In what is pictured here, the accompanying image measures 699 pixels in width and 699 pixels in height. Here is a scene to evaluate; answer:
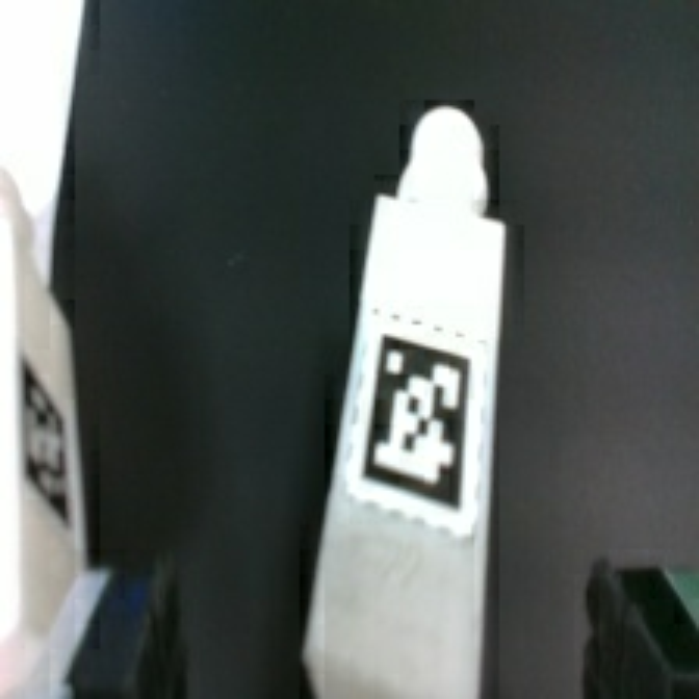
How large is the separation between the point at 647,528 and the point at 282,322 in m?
0.100

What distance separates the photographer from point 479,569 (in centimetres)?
8.8

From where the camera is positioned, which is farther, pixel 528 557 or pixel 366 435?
pixel 528 557

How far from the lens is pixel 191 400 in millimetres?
139

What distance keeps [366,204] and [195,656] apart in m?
0.089

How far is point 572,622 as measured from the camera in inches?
4.53

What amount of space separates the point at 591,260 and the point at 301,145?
94 millimetres

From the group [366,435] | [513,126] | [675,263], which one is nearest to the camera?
[366,435]

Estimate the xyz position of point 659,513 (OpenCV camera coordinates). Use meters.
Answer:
(0.075, 0.023, 0.122)

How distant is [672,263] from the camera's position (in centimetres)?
14.4

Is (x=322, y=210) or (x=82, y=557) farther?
(x=322, y=210)

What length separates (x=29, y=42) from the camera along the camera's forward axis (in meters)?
0.194

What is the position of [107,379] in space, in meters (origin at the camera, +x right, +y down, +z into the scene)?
(-0.071, 0.006, 0.143)

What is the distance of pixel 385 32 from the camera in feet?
0.601

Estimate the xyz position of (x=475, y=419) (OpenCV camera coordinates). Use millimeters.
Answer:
(24, 8, 97)

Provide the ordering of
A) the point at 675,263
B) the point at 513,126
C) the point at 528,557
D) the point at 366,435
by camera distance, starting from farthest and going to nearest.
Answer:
the point at 513,126, the point at 675,263, the point at 528,557, the point at 366,435

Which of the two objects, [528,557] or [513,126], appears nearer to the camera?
[528,557]

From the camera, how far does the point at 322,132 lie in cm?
16.9

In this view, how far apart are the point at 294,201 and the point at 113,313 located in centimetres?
5.8

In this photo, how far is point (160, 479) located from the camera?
13.2 cm

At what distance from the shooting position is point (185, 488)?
13.1 cm

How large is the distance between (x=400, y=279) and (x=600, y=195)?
0.082 meters

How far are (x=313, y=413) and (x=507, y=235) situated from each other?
67 mm
